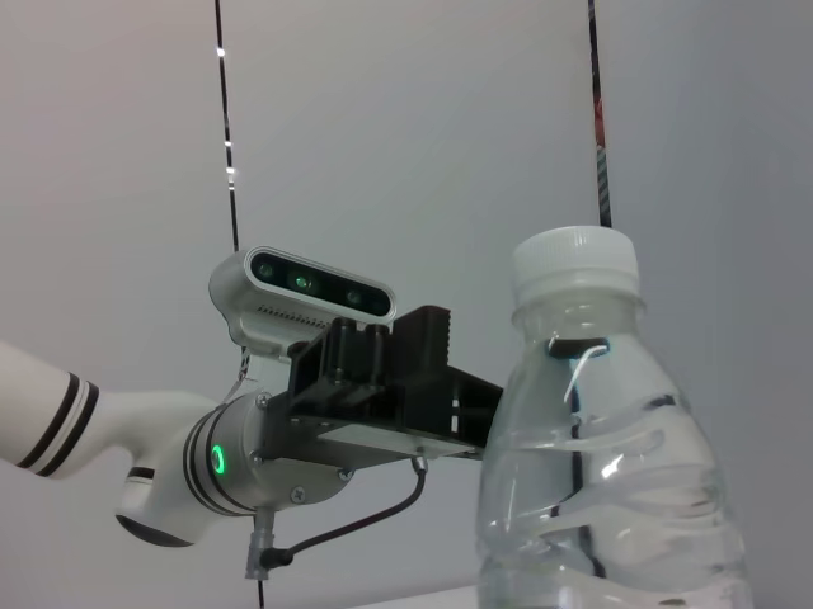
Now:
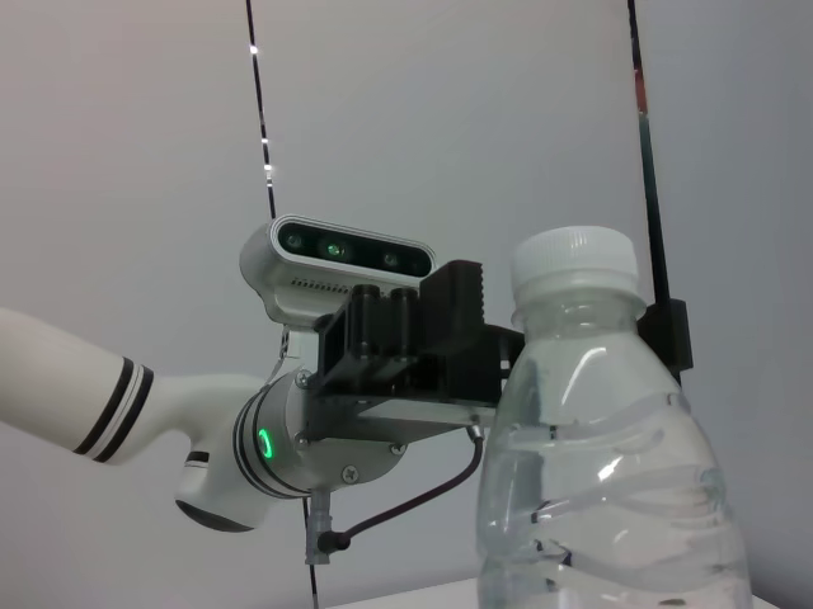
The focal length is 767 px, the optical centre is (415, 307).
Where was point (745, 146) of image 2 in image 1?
[694, 182]
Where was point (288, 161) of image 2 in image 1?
[254, 172]
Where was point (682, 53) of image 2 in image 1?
[640, 90]
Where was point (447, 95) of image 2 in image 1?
[414, 118]
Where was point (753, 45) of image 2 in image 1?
[706, 87]
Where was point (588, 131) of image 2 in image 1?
[549, 159]
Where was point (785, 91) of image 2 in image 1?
[733, 133]
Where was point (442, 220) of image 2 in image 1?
[404, 239]
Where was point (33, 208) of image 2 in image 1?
out of view
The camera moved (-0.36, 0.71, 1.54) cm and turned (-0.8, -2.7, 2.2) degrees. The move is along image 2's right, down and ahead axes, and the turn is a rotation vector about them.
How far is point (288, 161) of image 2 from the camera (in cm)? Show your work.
Match in image 1: (254, 172)
Lens distortion: small
With the camera's turn undone = (254, 172) rotated by (0.8, 2.7, -2.2) degrees = (286, 168)
Parallax in y = 168 - 161 = 7 px, too small to triangulate
Depth ≈ 75.1 cm
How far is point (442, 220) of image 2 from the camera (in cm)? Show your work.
Match in image 1: (404, 239)
Lens distortion: small
With the camera's turn undone = (404, 239) rotated by (0.8, 2.7, -2.2) degrees = (437, 228)
Parallax in y = 228 - 220 = 8 px, too small to triangulate
Depth ≈ 78.9 cm
